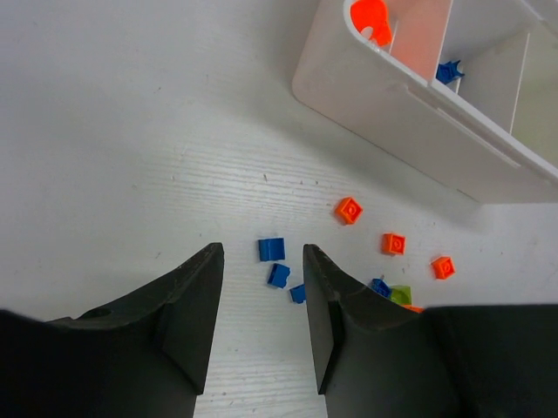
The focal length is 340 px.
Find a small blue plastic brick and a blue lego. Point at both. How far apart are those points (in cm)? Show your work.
Small blue plastic brick: at (272, 248), depth ~ 24.2 cm
Blue lego: at (280, 272), depth ~ 24.2 cm
Offset in the image plane ~ 1.8 cm
Depth offset = 24.2 - 24.2 = 0.0 cm
Distance = sqrt(offset in the image plane**2 + depth offset**2) = sqrt(1.8**2 + 0.0**2) = 1.8 cm
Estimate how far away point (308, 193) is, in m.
0.264
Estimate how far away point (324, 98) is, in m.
0.250
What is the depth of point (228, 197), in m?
0.238
